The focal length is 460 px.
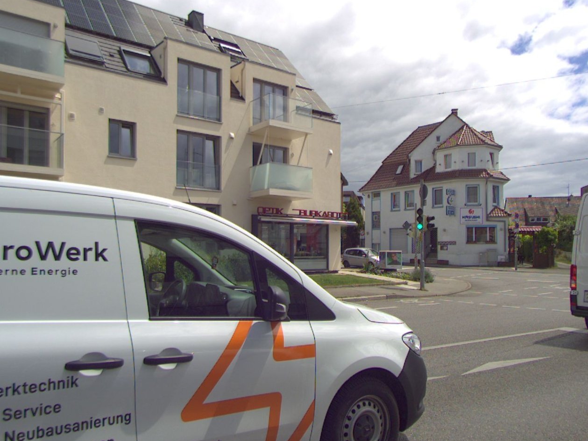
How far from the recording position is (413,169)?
148 ft

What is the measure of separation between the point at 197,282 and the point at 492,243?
40475 millimetres

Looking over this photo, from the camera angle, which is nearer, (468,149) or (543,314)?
(543,314)

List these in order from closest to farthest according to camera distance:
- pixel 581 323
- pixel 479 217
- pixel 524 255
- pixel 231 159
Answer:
pixel 581 323, pixel 231 159, pixel 479 217, pixel 524 255

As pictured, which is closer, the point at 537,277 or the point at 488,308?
the point at 488,308

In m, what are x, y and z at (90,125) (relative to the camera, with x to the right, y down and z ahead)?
(-7.15, -3.22, 15.98)

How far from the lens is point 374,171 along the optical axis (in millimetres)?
49176

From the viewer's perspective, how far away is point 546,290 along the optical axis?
17512mm

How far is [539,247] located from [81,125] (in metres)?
38.2

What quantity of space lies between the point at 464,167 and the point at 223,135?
92.5ft

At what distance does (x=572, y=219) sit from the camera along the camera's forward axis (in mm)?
8322

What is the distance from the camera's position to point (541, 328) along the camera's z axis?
888cm

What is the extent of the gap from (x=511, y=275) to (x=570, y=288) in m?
17.9

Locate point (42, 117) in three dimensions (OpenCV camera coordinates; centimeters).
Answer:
(-844, -332, 1518)

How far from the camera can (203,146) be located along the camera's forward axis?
1906cm

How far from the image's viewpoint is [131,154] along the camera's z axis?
17014 millimetres

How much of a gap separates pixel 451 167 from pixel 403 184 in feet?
16.9

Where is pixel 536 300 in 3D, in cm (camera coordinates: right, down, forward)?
(738, 234, 1431)

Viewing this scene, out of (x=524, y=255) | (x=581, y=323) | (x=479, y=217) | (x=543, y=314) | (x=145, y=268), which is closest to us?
(x=145, y=268)

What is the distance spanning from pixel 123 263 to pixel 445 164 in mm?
43045

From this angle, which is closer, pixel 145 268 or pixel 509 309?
pixel 145 268

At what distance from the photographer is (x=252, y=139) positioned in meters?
20.5

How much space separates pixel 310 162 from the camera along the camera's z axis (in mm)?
22450
